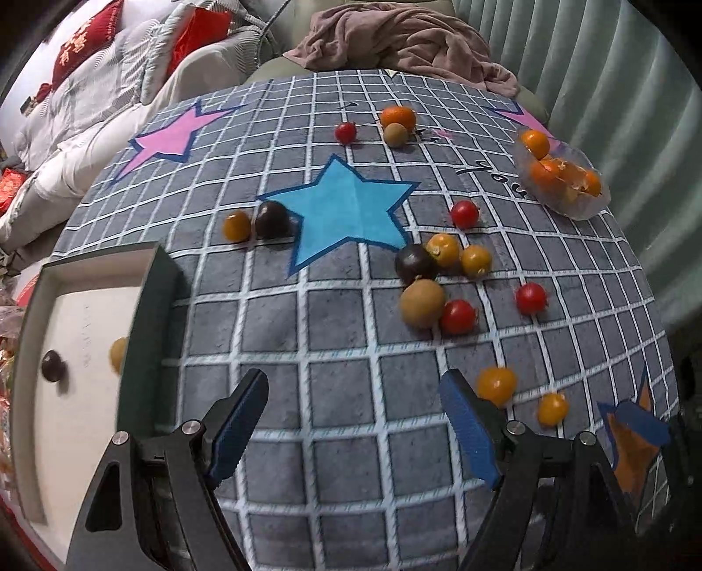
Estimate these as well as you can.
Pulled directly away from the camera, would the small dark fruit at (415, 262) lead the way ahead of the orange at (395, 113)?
No
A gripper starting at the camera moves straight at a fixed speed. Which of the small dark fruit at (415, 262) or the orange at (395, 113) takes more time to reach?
The orange
